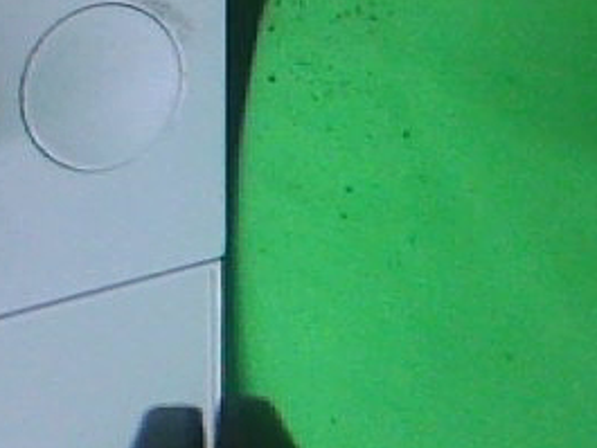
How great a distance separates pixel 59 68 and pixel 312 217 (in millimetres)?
63

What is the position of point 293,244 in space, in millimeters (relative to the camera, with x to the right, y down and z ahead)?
(-1, 4, 249)

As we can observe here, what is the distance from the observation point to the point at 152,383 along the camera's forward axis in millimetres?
267

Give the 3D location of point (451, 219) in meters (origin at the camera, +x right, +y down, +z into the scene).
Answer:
(0.027, -0.001, 0.204)

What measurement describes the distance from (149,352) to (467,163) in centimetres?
9.9

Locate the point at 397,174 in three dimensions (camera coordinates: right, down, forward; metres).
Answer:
(0.019, -0.009, 0.216)

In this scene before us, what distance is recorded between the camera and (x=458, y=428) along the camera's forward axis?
0.211 meters

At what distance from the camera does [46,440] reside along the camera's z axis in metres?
0.258

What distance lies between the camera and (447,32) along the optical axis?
0.650ft

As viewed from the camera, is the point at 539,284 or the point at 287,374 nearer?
the point at 539,284

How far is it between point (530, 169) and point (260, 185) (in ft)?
0.275

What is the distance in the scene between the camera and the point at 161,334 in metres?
0.262

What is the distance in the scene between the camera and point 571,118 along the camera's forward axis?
17.6 cm

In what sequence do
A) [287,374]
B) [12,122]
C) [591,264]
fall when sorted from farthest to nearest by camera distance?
[287,374], [12,122], [591,264]

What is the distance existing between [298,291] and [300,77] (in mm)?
48

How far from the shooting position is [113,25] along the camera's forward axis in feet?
0.719

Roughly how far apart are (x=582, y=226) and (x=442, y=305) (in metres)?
0.039

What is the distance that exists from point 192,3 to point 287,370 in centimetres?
8.7

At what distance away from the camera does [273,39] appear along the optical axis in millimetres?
240

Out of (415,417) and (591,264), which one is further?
(415,417)

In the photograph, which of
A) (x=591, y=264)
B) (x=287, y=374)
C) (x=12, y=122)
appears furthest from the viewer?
(x=287, y=374)

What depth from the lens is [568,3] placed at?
0.570 ft
